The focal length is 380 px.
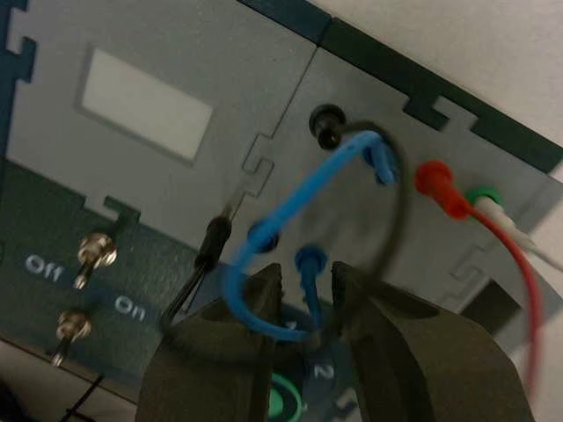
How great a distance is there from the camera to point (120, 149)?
0.510 feet

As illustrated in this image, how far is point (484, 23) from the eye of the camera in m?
0.122

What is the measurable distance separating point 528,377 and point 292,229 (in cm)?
14.1

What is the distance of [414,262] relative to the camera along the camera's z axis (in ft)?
0.529

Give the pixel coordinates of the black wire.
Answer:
(401, 206)

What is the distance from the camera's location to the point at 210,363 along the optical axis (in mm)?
72

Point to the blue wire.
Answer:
(290, 206)

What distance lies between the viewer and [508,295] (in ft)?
0.537

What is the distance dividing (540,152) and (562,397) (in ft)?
0.444

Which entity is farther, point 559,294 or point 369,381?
point 559,294

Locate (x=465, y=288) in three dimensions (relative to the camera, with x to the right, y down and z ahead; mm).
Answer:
(82, 35, 164)

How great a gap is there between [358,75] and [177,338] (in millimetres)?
104

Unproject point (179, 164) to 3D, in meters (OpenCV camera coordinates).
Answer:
(-0.042, -0.019, 0.155)

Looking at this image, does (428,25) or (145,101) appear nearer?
(428,25)

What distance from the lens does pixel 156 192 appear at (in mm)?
162

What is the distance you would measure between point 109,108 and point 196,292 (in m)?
0.091

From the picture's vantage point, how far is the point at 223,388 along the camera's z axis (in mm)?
70

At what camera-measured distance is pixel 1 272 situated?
0.631 feet

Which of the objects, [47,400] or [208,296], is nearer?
[208,296]
